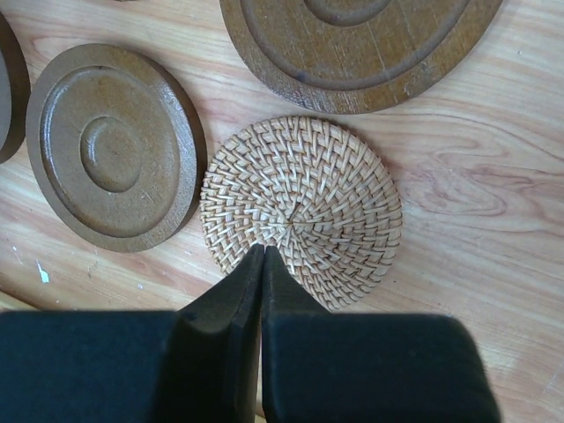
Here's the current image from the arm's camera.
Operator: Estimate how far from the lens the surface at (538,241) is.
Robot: 0.141 meters
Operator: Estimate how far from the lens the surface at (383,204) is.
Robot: 0.153 meters
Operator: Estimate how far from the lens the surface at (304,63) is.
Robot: 0.142 meters
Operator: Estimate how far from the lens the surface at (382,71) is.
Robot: 0.134 meters
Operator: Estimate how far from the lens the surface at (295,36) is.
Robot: 0.140 meters
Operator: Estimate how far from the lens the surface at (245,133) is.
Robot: 0.166 meters
